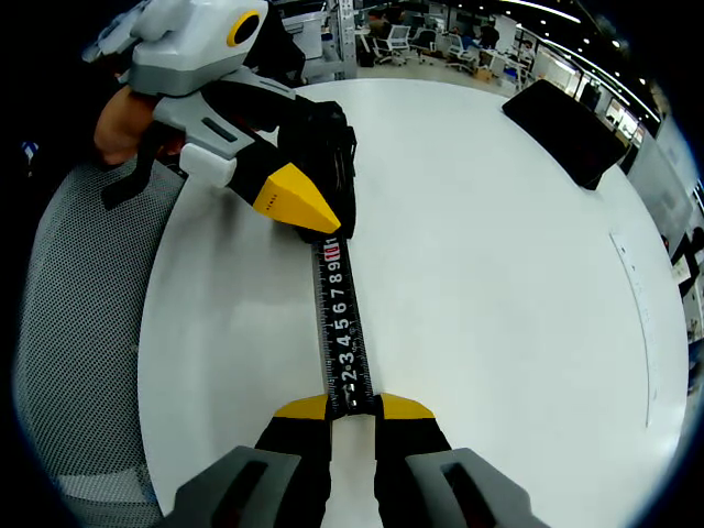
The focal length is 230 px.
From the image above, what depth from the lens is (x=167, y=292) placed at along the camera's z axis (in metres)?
0.167

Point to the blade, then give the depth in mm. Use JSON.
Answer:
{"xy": [342, 331], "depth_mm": 119}

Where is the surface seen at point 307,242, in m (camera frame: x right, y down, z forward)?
(-0.034, -0.026, 0.167)

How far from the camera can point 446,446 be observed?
60mm

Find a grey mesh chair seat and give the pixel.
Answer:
(77, 331)

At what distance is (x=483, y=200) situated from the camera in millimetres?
179

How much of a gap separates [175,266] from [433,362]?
237mm

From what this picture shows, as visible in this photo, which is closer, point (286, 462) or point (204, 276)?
point (286, 462)

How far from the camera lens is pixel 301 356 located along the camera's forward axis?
0.138 meters

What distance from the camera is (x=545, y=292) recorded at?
14.0cm

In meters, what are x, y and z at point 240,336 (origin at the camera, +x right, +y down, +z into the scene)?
(-0.079, 0.040, 0.144)

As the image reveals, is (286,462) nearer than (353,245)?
Yes

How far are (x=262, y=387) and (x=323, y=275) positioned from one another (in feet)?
0.273

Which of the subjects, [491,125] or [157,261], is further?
[491,125]

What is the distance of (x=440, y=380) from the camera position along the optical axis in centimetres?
12.5

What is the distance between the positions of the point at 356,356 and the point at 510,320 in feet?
0.364

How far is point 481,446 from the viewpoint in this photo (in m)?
0.104

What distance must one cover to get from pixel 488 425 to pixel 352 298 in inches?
4.78

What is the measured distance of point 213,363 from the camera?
0.137m
